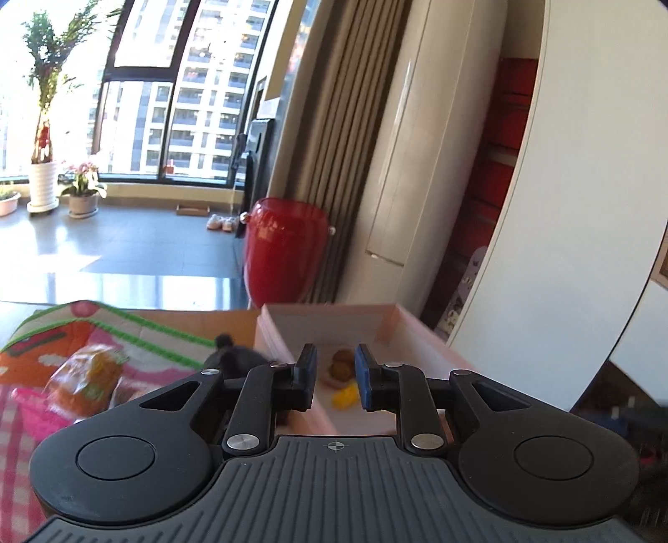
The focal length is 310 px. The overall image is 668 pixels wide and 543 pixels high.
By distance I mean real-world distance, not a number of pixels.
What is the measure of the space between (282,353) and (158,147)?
2.682m

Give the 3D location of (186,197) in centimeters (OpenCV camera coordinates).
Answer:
(-127.0, -65.5, 237.1)

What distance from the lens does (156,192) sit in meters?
2.243

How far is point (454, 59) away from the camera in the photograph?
0.712 m

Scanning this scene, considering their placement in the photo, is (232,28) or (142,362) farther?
(232,28)

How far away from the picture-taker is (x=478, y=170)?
1.098 metres

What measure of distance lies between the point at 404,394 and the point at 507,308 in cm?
77.6

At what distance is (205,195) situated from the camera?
242.4 centimetres

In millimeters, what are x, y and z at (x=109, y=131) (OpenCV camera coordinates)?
(-1926, -1216, 1919)

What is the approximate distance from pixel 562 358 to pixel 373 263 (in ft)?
2.144

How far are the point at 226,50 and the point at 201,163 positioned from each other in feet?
3.403

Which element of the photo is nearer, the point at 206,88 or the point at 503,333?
the point at 503,333

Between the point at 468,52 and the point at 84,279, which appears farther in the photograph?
the point at 84,279

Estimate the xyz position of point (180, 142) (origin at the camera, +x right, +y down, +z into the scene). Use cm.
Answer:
(-133.0, -113.2, 226.1)

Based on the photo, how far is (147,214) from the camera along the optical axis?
2.072 metres

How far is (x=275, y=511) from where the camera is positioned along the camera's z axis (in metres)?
0.042

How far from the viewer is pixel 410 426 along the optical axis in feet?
0.212

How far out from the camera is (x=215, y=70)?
2.070 meters

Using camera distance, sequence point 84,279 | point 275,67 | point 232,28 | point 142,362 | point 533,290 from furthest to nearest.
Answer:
point 232,28 > point 275,67 > point 84,279 > point 533,290 > point 142,362

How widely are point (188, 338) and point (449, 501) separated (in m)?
0.358

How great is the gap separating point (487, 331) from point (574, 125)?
1.953 ft

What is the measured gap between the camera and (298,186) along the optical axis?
1.062 metres

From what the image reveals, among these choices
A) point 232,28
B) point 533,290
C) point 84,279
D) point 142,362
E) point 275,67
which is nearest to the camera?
point 142,362
